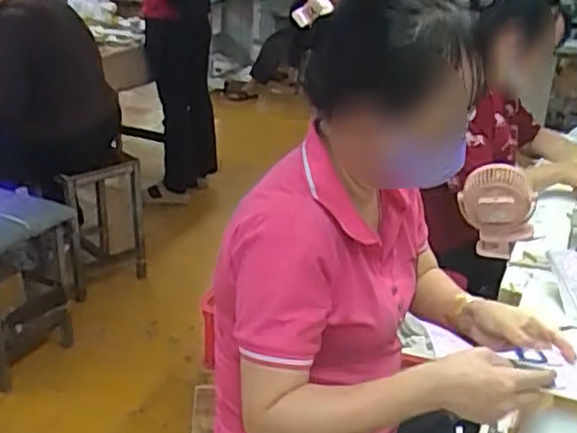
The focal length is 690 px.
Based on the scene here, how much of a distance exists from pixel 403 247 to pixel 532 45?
3.247 ft

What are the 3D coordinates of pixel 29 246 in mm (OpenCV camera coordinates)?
(-961, 111, 2570)

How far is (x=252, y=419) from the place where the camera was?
772mm

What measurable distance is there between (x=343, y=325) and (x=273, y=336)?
0.382 feet

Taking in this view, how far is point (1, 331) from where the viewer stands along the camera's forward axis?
2.020 meters

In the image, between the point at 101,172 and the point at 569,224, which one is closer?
the point at 569,224

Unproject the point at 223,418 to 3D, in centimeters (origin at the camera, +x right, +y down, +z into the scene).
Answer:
(-9.1, 28.1, 95.8)

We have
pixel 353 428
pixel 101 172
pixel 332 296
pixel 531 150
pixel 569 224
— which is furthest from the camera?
pixel 101 172

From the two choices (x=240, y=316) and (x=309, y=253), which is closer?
(x=309, y=253)

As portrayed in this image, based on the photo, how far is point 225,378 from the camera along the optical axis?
0.934 metres

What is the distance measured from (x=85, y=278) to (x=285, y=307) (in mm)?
1820

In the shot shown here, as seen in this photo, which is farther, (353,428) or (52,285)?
(52,285)

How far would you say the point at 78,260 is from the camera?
8.066 feet

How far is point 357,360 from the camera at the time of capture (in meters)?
0.907

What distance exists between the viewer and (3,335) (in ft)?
6.670

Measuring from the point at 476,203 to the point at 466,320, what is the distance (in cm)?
62.4

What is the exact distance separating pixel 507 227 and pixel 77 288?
161.4 centimetres

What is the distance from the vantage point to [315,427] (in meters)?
0.732

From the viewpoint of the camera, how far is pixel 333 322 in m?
0.833

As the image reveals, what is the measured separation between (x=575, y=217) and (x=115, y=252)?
1716 millimetres

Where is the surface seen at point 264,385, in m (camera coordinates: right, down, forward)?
(-0.026, 0.187, 0.761)

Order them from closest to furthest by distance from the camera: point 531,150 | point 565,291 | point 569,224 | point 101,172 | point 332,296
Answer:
point 332,296 → point 565,291 → point 569,224 → point 531,150 → point 101,172

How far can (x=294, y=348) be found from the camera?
754 millimetres
